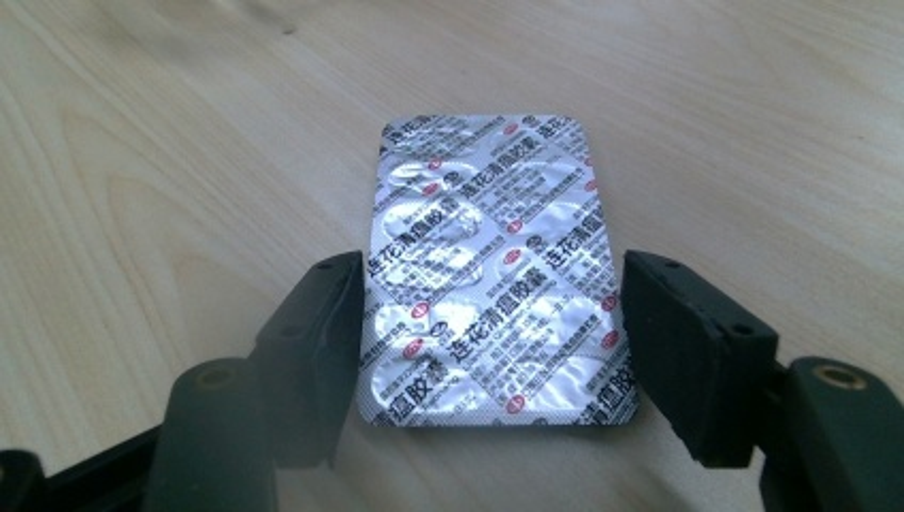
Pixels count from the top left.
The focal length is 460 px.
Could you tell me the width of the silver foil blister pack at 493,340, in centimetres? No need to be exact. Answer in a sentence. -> Measured across, the silver foil blister pack at 493,340 comes to 5 cm.
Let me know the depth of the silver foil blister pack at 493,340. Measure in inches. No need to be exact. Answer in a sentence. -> From the viewpoint of this photo, the silver foil blister pack at 493,340 is 4 in away.
